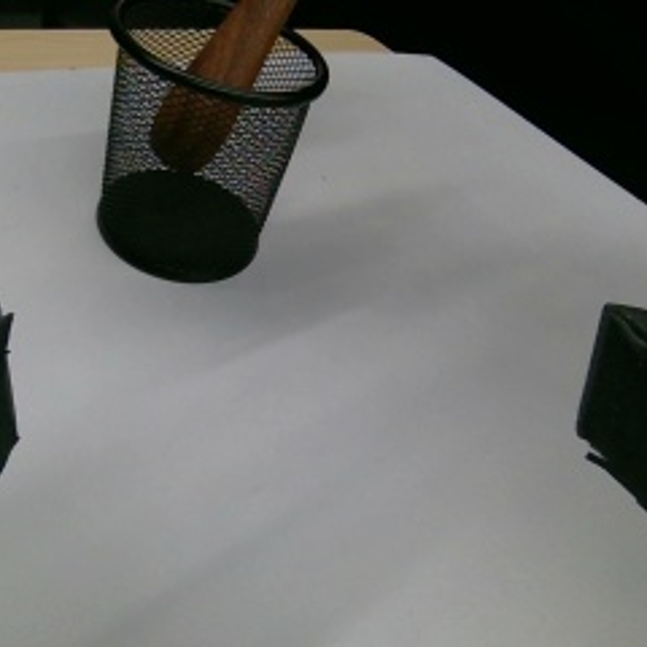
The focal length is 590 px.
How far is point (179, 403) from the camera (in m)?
0.23
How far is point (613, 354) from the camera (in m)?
0.09
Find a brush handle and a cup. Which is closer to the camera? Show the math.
Brush handle: at (192, 125), depth ~ 21.9 cm
Cup: at (181, 211), depth ~ 25.0 cm
Compare the depths: 21.9 < 25.0
Answer: brush handle
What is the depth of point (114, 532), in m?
0.19
